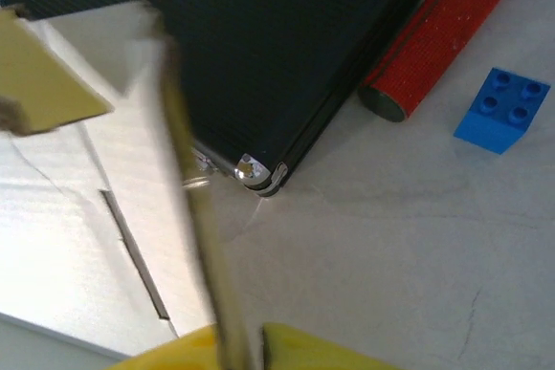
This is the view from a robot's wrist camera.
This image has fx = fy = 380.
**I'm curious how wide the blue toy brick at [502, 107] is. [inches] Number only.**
1.3

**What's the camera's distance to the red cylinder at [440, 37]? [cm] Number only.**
23.6

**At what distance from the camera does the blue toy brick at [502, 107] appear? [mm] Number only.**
214

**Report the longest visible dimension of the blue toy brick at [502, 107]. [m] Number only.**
0.047

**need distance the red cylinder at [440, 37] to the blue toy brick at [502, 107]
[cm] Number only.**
6.0

